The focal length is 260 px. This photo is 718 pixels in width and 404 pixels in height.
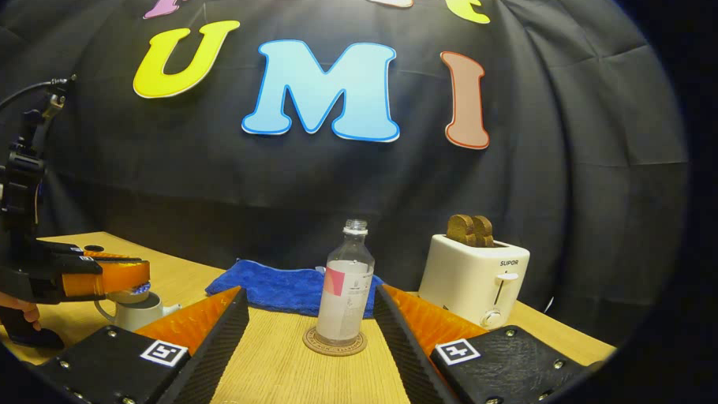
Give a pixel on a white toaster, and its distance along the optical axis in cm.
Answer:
[474, 276], 32.6 cm

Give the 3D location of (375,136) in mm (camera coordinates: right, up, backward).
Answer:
(39, 162, -532)

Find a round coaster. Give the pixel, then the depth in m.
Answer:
(334, 343), 0.290 m

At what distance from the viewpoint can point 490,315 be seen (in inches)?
12.31

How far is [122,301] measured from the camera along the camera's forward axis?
0.489 ft

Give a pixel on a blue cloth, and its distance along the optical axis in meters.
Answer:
(277,288), 0.427 meters

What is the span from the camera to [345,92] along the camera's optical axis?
52.3 centimetres

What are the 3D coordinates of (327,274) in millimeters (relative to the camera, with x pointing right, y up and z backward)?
(-34, -99, -289)

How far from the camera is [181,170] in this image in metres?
0.477

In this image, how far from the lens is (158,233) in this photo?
48.2cm

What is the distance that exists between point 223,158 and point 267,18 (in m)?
0.489

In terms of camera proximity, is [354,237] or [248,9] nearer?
[354,237]

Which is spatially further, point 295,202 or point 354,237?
point 295,202

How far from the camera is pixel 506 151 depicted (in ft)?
1.941

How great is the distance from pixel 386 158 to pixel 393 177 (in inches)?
1.85

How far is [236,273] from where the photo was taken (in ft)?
1.458

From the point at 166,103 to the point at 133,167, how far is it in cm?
21.9

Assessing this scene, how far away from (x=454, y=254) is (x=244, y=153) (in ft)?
1.555

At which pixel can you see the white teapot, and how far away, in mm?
(135, 312), 154 mm

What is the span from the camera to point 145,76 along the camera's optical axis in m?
0.419

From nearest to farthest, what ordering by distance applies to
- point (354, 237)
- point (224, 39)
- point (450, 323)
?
point (450, 323), point (354, 237), point (224, 39)

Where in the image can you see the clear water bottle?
(346, 288)
